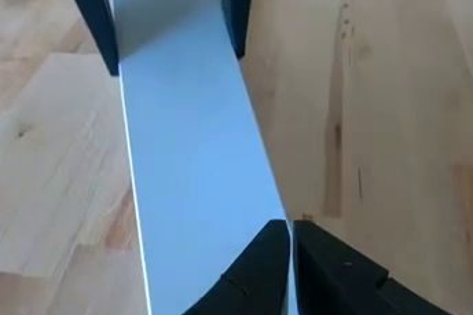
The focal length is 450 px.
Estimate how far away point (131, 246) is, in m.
0.222
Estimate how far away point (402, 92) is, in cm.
30.0
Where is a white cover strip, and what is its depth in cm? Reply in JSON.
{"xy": [206, 191], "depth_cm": 14.7}
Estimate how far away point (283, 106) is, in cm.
29.2
